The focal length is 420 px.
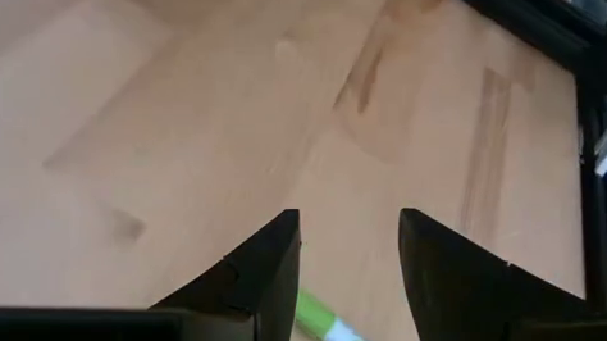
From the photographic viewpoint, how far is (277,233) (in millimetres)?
93

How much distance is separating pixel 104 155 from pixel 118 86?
38mm

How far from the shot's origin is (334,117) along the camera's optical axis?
237 mm

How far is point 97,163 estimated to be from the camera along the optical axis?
175mm

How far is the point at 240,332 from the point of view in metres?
0.065

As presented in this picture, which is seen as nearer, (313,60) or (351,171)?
(351,171)

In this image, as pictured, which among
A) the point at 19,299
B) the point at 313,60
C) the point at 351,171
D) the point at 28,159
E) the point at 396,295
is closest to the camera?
the point at 19,299

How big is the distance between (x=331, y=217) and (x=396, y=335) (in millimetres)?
61

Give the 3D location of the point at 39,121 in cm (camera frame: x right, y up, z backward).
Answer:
(-11.3, 2.1, -17.4)

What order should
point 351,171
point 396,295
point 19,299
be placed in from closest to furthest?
point 19,299 → point 396,295 → point 351,171

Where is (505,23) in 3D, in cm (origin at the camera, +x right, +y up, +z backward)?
(17.7, 12.9, -36.0)

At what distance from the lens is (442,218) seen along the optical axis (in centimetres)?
23.4

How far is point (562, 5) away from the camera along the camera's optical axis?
372mm

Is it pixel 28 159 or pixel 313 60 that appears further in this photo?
pixel 313 60

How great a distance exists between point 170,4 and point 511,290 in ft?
0.752

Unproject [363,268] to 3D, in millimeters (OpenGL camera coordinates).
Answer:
(28, -46, -199)

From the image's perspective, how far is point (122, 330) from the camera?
3.5cm

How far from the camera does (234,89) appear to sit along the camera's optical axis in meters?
0.220

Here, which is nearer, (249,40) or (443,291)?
(443,291)

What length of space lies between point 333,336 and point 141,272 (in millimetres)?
80

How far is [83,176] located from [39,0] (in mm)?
104

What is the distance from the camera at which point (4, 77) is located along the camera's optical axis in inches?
7.01

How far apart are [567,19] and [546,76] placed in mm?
64
